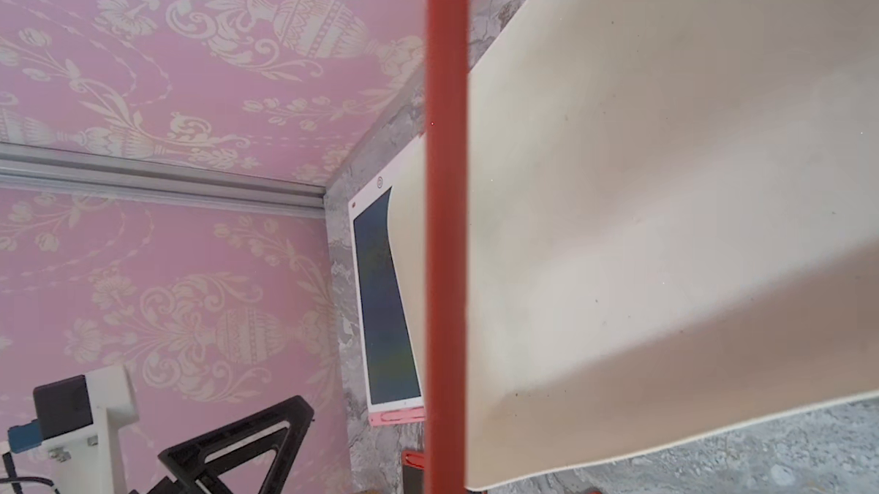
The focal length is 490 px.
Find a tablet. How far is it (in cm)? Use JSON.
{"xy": [389, 361], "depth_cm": 58.6}
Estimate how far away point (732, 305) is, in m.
0.272
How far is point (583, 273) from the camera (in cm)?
35.6
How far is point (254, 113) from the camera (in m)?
0.611
